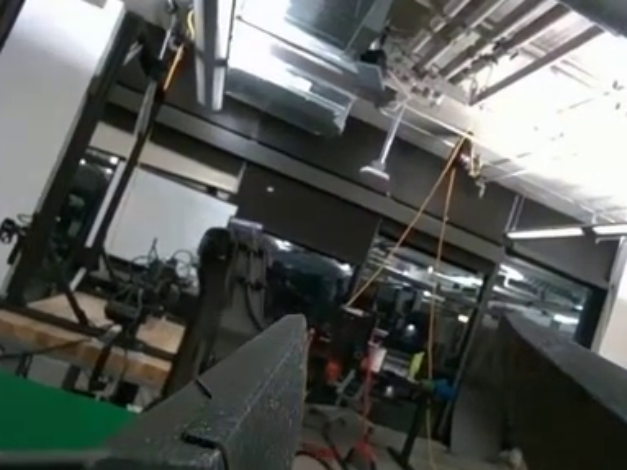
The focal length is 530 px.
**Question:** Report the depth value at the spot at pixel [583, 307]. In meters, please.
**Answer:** around 4.860 meters

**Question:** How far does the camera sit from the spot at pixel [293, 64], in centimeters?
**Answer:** around 380.6 centimeters

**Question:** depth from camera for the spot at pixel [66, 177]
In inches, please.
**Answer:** around 127.4 inches

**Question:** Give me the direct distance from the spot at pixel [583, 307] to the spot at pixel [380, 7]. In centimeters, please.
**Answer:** around 347.5 centimeters

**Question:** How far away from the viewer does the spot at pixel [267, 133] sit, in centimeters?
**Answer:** around 476.3 centimeters

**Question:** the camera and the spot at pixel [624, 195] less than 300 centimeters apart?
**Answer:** no

